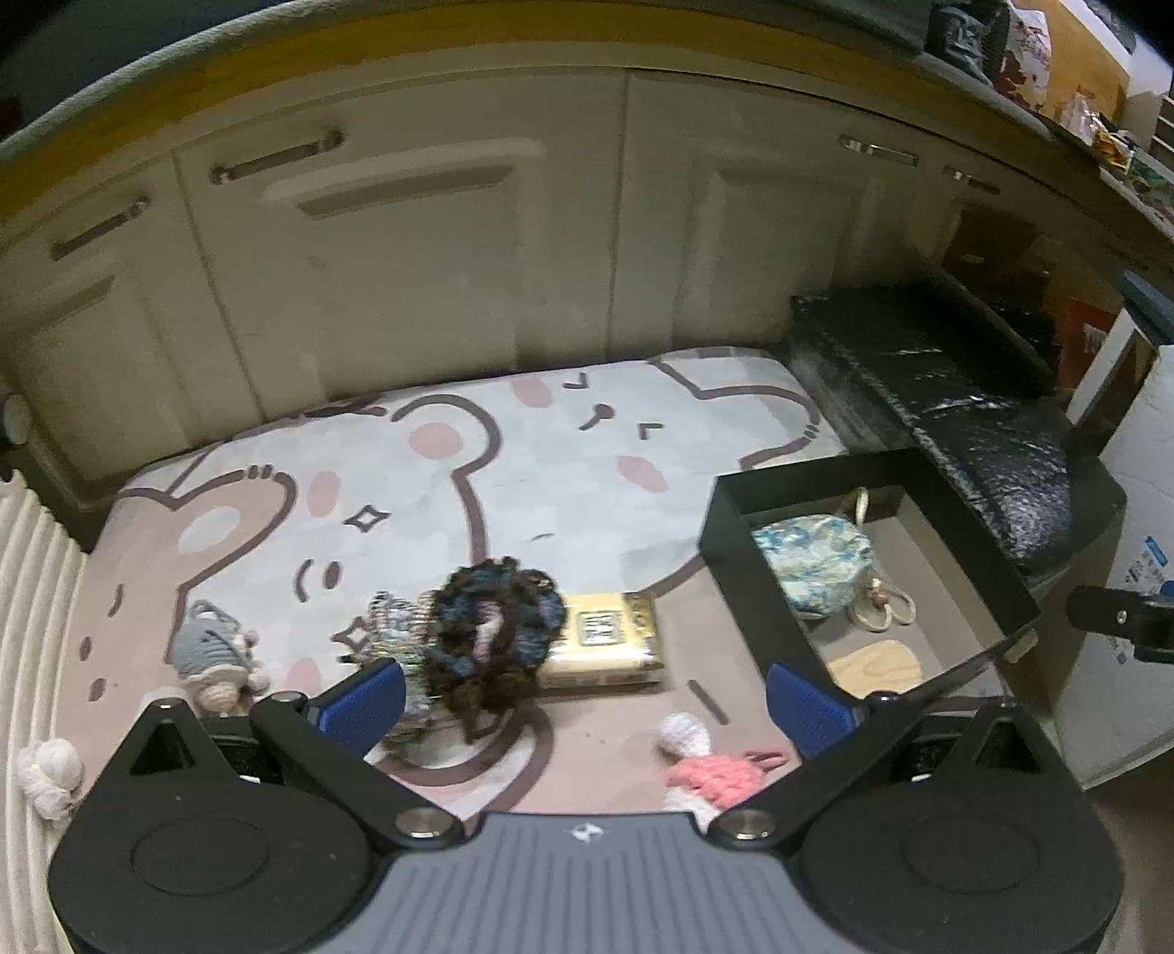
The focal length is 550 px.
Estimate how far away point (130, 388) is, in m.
0.372
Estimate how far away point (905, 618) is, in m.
0.356
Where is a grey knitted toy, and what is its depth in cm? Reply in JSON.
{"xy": [213, 660], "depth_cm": 27.7}
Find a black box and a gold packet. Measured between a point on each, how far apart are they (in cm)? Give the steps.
Black box: at (935, 548), depth ≈ 38.3 cm
Gold packet: at (609, 643), depth ≈ 31.2 cm
Difference across the image ≈ 27.8 cm
Depth difference = 38.3 − 31.2 = 7.1 cm
Distance = √(difference across the image² + depth difference²) = √(27.8² + 7.1²) = 28.7 cm
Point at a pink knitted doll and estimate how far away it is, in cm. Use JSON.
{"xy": [706, 783], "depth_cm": 24.0}
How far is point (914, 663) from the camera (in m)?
0.306
